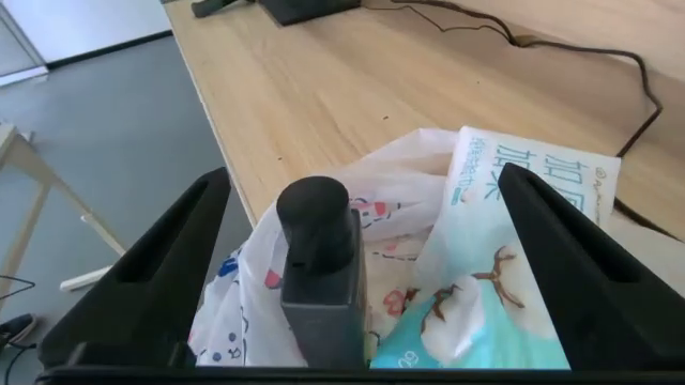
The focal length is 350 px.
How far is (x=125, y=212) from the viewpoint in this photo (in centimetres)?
163.0

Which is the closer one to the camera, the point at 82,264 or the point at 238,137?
the point at 238,137

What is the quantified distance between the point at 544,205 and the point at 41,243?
1997mm

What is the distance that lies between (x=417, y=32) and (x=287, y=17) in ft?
0.843

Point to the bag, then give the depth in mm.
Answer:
(241, 310), 194 mm

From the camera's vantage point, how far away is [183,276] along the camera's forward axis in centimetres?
8.5

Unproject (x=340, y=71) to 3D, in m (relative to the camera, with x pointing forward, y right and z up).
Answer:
(0.527, 0.001, 0.180)

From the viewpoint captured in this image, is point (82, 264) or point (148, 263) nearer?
point (148, 263)

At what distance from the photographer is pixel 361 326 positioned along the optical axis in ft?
0.492

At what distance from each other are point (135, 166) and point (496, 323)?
2073 mm

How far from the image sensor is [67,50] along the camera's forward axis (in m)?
2.782

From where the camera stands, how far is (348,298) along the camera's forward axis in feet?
0.431

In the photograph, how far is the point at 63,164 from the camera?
192.9 cm

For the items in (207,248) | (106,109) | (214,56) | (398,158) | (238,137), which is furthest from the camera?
(106,109)

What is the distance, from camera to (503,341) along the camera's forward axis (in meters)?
0.150

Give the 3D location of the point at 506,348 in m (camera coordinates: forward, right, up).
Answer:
(0.149, 0.070, -0.066)

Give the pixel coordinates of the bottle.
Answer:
[318, 267]

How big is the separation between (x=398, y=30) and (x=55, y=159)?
215.4 cm

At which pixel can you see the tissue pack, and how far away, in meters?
(467,257), 0.179 meters

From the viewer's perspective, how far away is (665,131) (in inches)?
14.34
